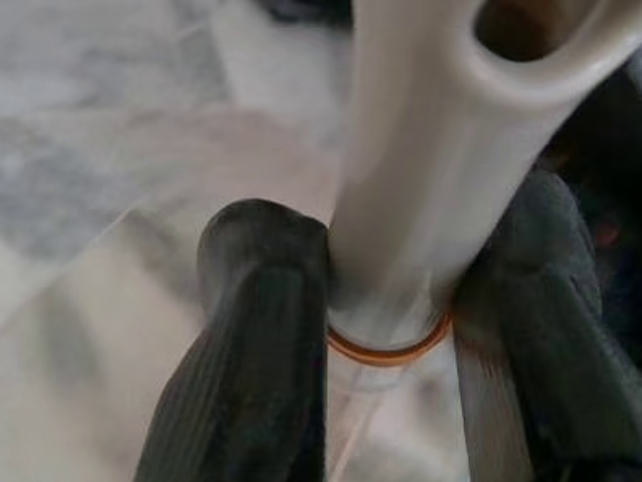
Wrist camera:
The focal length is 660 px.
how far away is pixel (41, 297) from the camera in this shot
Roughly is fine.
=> about 84 centimetres
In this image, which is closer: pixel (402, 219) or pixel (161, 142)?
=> pixel (402, 219)
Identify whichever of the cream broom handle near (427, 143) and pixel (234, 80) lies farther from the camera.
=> pixel (234, 80)
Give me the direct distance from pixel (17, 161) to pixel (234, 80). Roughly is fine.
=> about 41 centimetres
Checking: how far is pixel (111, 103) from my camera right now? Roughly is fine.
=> about 101 centimetres
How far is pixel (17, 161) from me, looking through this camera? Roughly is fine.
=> about 90 centimetres
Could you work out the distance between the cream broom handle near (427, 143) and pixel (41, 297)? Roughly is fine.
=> about 86 centimetres
